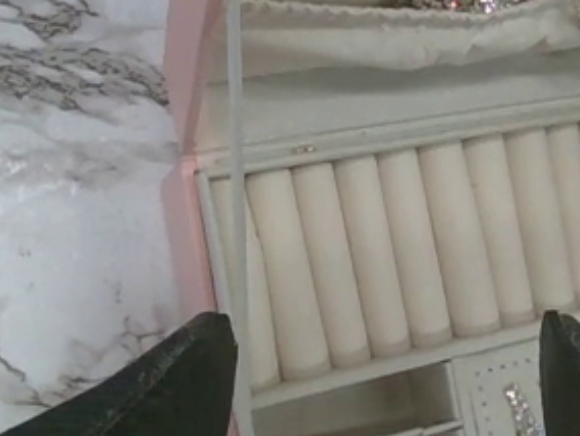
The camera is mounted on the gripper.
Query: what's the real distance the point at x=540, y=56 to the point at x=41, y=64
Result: Approximately 0.164 m.
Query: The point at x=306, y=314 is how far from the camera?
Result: I'd estimate 0.252 m.
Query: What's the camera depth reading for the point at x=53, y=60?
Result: Somewhere near 0.308 m.
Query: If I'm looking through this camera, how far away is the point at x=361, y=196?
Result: It's 0.258 m away.
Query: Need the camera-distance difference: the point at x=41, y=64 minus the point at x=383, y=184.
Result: 0.047 m behind.
